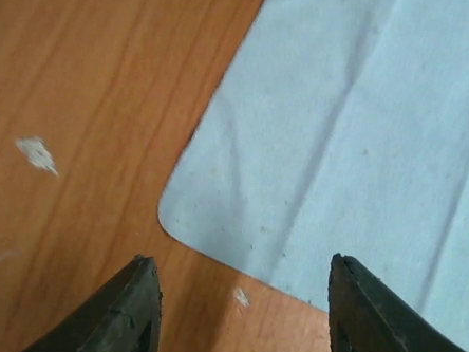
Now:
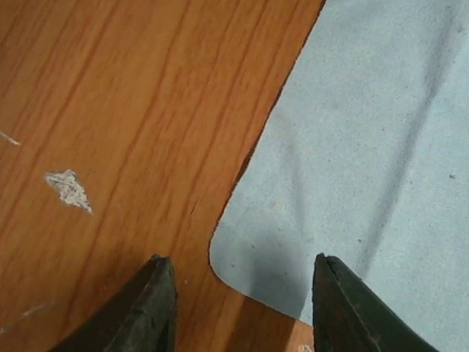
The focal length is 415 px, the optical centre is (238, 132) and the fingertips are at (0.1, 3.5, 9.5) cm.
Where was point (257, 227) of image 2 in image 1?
[199, 190]
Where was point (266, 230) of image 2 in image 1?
[207, 192]
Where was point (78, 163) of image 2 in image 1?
[46, 131]
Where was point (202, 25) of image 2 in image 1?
[157, 19]
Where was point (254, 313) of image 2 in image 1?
[194, 261]
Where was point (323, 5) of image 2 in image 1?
[262, 6]
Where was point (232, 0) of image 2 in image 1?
out of view
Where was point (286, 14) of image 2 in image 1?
[230, 12]
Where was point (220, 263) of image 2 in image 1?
[167, 219]
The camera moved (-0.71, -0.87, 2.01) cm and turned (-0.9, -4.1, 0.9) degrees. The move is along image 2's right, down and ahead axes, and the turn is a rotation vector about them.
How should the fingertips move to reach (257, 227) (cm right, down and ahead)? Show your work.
In image 1: (199, 190)
Lens distortion: small
Without the rotation = (199, 190) rotated by (0.9, 4.1, -0.9) degrees = (230, 184)
Parallax in y = 184 - 227 = -43 px
Pixels from centre = 184 - 132 = 52 px
Depth = (focal length * move down - pixels from centre * move ahead) / parallax = (415 * (-0.87) - 52 * 2.01) / (-43) = (-361.05 - 104.52) / (-43) = -465.57 / (-43) = 10.8 cm
Right of the camera = (x - centre x) * depth / focal length = (257 - 238) * 10.8 / 415 = 0.5 cm
Down from the camera = (y - centre y) * depth / focal length = (227 - 132) * 10.8 / 415 = 2.5 cm
Offset = (right, down, depth) - fingertips = (0.5, 2.5, 10.8) - (0.1, 3.5, 9.5) = (0.4, -1.0, 1.3) cm
If I closed now, would that point be between the fingertips? no
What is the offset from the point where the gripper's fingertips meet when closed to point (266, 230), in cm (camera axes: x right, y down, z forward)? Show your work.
In image 1: (207, 192)
Lens distortion: small
Without the rotation = (207, 192) rotated by (0.9, 4.1, -0.9) degrees = (238, 185)
Parallax in y = 185 - 230 = -45 px
Pixels from centre = 185 - 132 = 53 px
Depth = (focal length * move down - pixels from centre * move ahead) / parallax = (415 * (-0.87) - 53 * 2.01) / (-45) = (-361.05 - 106.53) / (-45) = -467.58 / (-45) = 10.4 cm
Right of the camera = (x - centre x) * depth / focal length = (266 - 238) * 10.4 / 415 = 0.7 cm
Down from the camera = (y - centre y) * depth / focal length = (230 - 132) * 10.4 / 415 = 2.5 cm
Offset = (right, down, depth) - fingertips = (0.7, 2.5, 10.4) - (0.1, 3.5, 9.5) = (0.6, -1.0, 0.9) cm
If I closed now, would that point be between the fingertips? maybe
